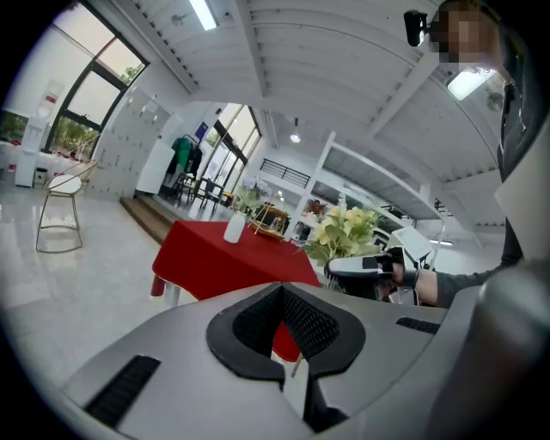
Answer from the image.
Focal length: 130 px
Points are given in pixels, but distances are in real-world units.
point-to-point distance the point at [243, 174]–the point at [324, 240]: 7.07 meters
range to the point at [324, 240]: 0.26 meters
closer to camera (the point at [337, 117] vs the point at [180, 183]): the point at [337, 117]
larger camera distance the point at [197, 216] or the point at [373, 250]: the point at [197, 216]
